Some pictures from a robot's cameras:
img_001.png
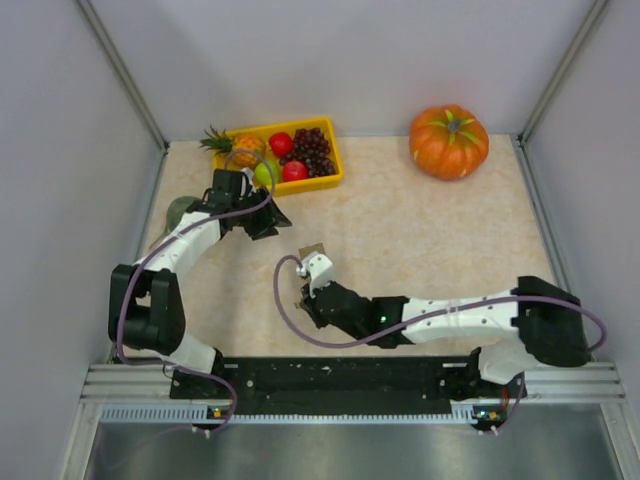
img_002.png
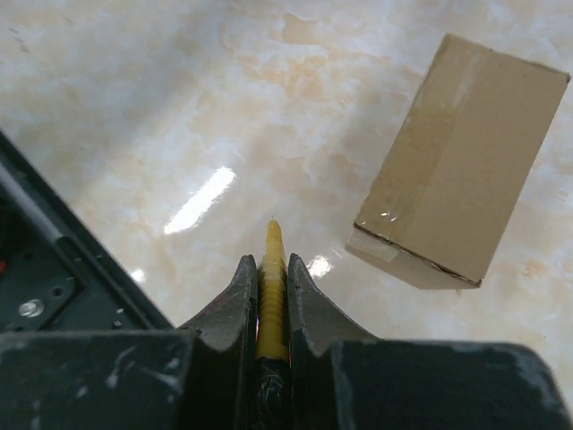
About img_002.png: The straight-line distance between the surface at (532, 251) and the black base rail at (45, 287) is 364 mm.
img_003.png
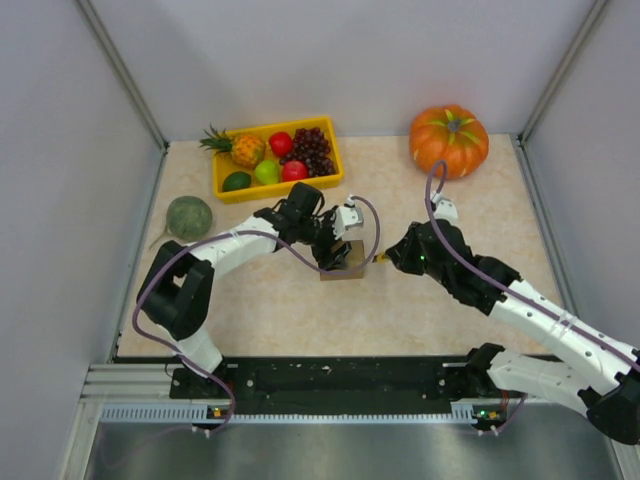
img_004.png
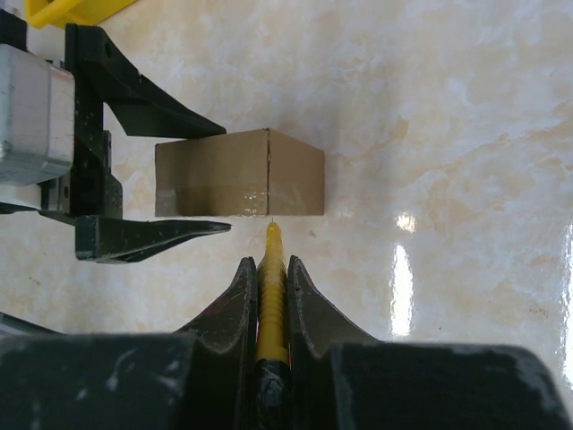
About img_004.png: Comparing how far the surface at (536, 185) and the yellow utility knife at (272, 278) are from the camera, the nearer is the yellow utility knife at (272, 278).
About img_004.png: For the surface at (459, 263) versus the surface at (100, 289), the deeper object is the surface at (100, 289).
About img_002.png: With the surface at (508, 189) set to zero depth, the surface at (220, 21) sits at 150 mm.
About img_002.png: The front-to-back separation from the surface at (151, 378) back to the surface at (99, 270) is 247 mm.
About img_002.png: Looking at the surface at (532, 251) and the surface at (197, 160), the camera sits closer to the surface at (532, 251).
